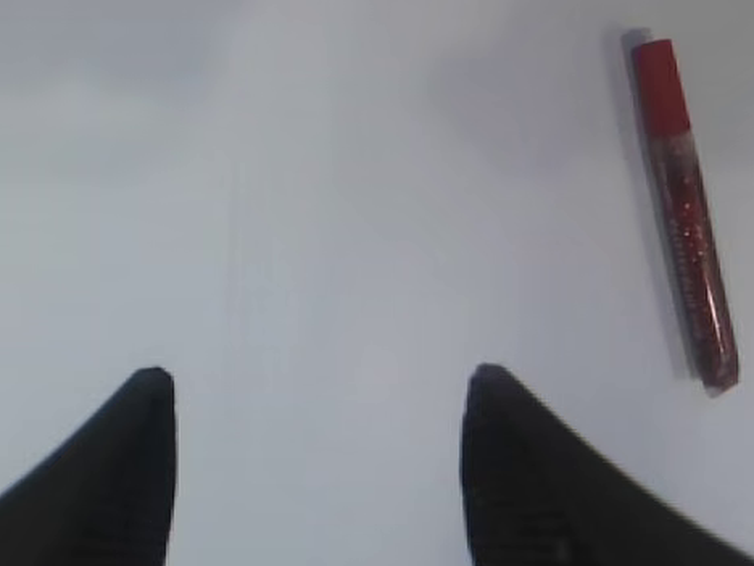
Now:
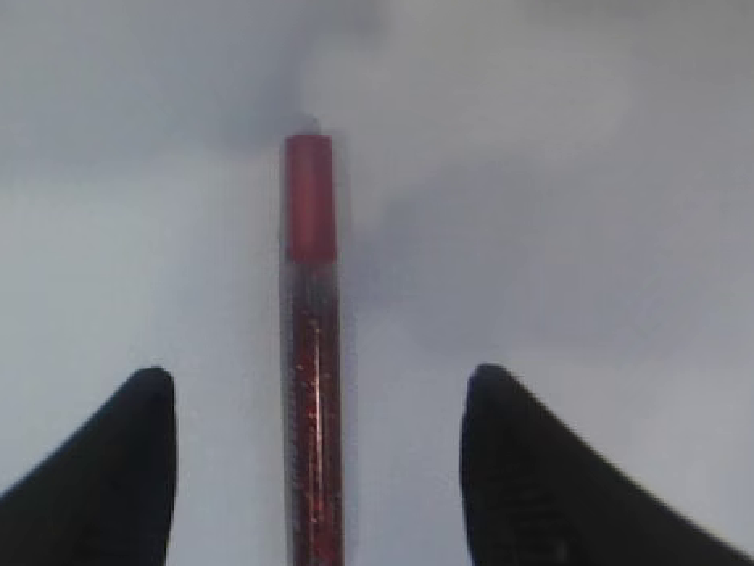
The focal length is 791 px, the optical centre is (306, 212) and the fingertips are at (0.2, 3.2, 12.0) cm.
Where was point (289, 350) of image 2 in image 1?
[667, 206]
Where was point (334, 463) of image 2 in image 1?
[718, 282]
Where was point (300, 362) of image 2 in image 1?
[679, 215]
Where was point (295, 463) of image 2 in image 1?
[689, 290]
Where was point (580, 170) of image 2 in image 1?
out of view
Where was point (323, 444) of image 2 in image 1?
[709, 270]
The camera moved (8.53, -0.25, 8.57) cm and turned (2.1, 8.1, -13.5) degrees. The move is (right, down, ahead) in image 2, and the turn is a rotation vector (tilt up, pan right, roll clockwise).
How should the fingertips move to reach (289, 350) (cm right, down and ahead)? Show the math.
In image 1: (667, 206)
Lens distortion: small
With the camera's turn undone = (667, 206) rotated by (-2.1, -8.1, 13.5) degrees = (530, 302)
Disparity in x = 530 - 289 = 241 px
Pixels from centre = 530 - 306 = 224 px
Depth = (focal length * move right - pixels from centre * move ahead) / disparity = (791 * 8.53 - 224 * 8.57) / 241 = (6747.23 - 1919.68) / 241 = 4827.55 / 241 = 20.0 cm
Right of the camera = (x - centre x) * depth / focal length = (289 - 306) * 20.0 / 791 = -0.4 cm
Down from the camera = (y - centre y) * depth / focal length = (350 - 212) * 20.0 / 791 = 3.5 cm
From the fingertips = (right, down, depth) - fingertips = (-0.4, 3.5, 20.0) - (0.2, 3.2, 12.0) = (-0.6, 0.3, 8.0) cm
Would the fingertips close on that exact spot? no
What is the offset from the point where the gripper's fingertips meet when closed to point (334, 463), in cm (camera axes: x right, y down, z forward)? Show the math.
In image 1: (718, 282)
Lens distortion: small
With the camera's turn undone = (718, 282) rotated by (-2.1, -8.1, 13.5) degrees = (559, 383)
Disparity in x = 559 - 334 = 225 px
Pixels from centre = 559 - 306 = 253 px
Depth = (focal length * move right - pixels from centre * move ahead) / disparity = (791 * 8.53 - 253 * 8.57) / 225 = (6747.23 - 2168.21) / 225 = 4579.02 / 225 = 20.4 cm
Right of the camera = (x - centre x) * depth / focal length = (334 - 306) * 20.4 / 791 = 0.7 cm
Down from the camera = (y - centre y) * depth / focal length = (463 - 212) * 20.4 / 791 = 6.5 cm
From the fingertips = (right, down, depth) - fingertips = (0.7, 6.5, 20.4) - (0.2, 3.2, 12.0) = (0.5, 3.3, 8.4) cm
Would the fingertips close on that exact spot? no
